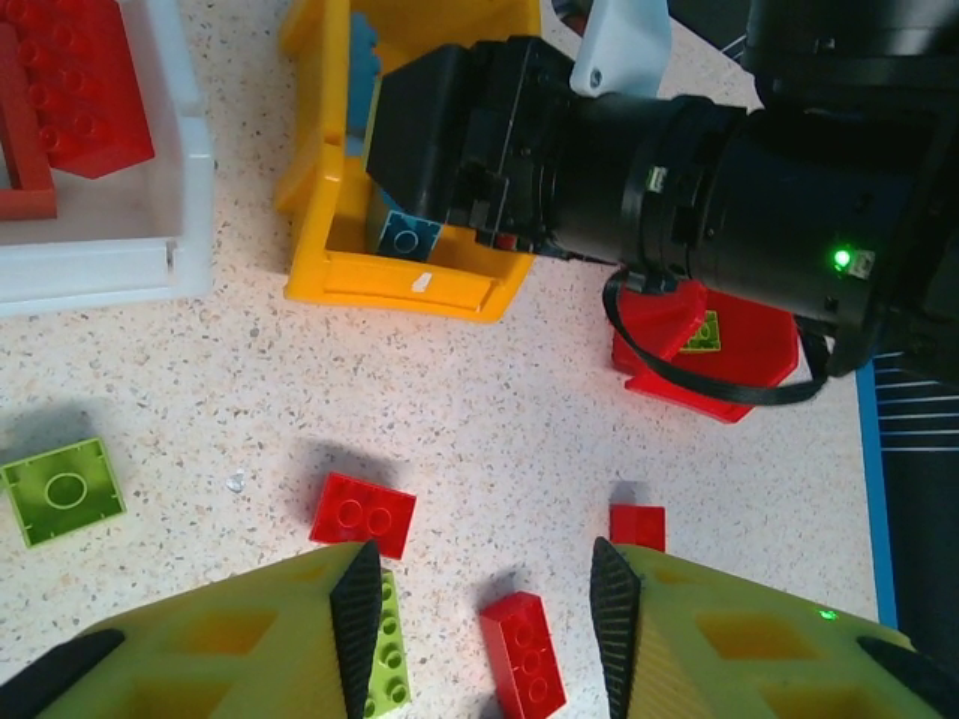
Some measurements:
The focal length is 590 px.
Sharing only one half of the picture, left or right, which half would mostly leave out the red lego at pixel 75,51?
Right.
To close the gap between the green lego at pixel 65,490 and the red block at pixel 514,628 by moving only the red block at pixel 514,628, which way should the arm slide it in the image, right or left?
Left.
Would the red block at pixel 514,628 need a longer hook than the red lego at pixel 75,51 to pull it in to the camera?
Yes.
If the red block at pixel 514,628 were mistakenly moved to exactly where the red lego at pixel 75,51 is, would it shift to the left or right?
Left.
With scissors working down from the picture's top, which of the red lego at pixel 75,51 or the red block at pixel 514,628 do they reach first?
The red lego.
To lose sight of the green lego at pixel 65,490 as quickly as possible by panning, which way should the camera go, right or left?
Right.
